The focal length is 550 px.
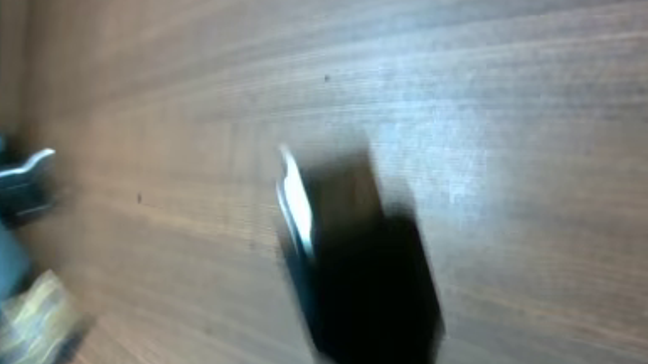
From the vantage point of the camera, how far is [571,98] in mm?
257

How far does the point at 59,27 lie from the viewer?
783 millimetres

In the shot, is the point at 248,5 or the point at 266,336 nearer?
the point at 266,336

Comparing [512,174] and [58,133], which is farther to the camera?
[58,133]

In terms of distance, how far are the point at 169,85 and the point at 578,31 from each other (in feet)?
1.277

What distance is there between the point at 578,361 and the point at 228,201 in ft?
0.962

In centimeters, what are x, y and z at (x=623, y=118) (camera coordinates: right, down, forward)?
(13.1, -2.7, 24.0)

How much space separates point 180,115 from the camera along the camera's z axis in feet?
1.697

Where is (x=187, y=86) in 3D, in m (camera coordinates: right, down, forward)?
(-0.127, -0.088, 0.512)

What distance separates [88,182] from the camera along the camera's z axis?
2.225ft

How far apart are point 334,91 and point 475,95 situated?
108 mm

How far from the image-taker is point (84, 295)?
671 millimetres

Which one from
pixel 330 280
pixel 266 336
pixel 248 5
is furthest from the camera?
pixel 248 5

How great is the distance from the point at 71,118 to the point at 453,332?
0.624m

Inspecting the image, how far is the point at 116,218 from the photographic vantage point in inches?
24.05

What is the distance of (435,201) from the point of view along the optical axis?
30.7 centimetres

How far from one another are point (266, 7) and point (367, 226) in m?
0.372

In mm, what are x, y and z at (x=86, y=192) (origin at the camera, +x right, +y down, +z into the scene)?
(-298, 14, 681)

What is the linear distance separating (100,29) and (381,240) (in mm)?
677

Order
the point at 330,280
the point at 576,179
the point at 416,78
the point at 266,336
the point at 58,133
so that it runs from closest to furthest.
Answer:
the point at 330,280 < the point at 576,179 < the point at 416,78 < the point at 266,336 < the point at 58,133

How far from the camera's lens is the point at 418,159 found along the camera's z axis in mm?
317

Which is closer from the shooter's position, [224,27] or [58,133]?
[224,27]

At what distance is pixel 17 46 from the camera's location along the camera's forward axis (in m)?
0.895
